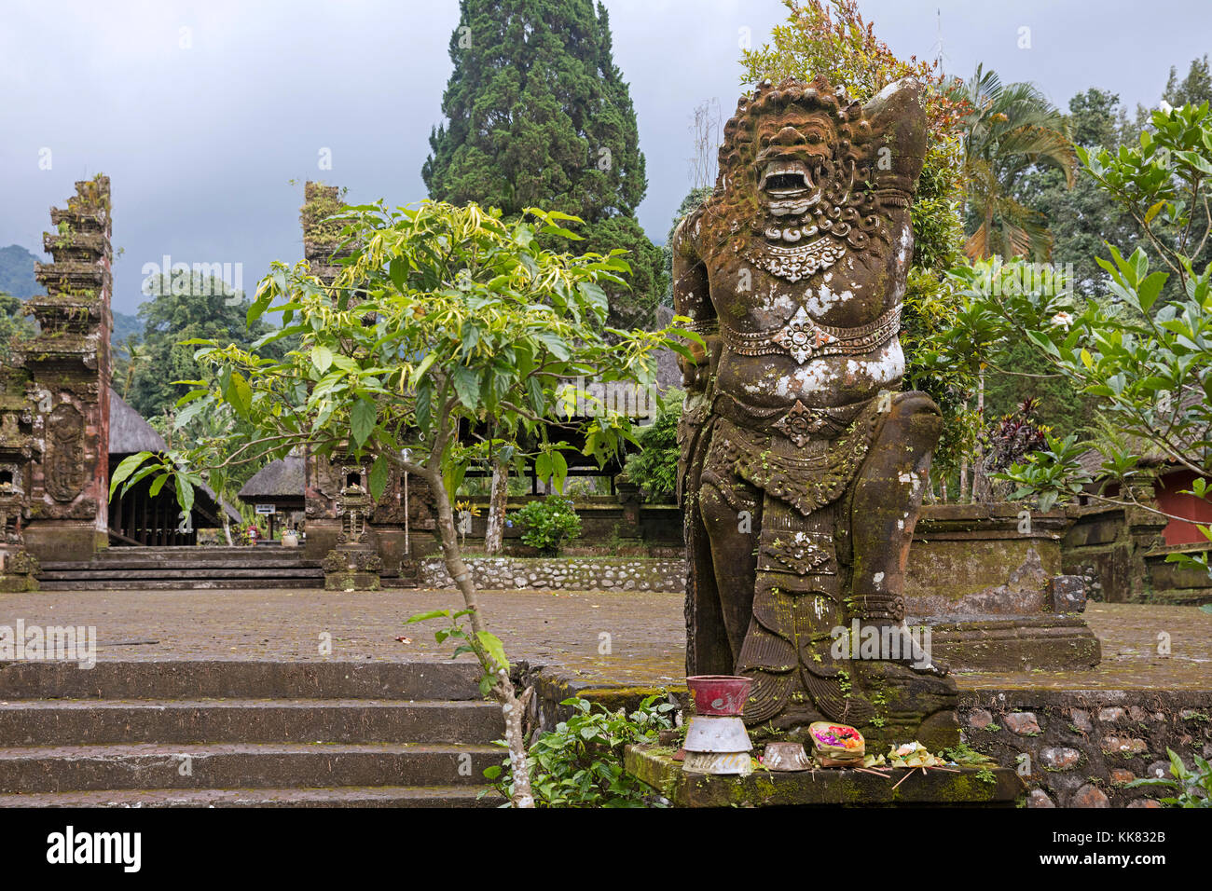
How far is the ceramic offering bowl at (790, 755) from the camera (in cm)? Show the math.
Endpoints: (762, 760), (810, 760)
Physical size ≈ 14.4 cm
Apparent size = 810 - 762 = 48 px
Focal length ≈ 1010 px
Depth = focal length * physical size / apparent size = 1010 * 14.4 / 48 = 303.0 cm
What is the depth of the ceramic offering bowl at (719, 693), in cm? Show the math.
Endpoints: (687, 686), (751, 686)
Physical size ≈ 19.2 cm
Apparent size = 751 - 687 = 64 px
Depth = focal length * physical size / apparent size = 1010 * 19.2 / 64 = 303.0 cm
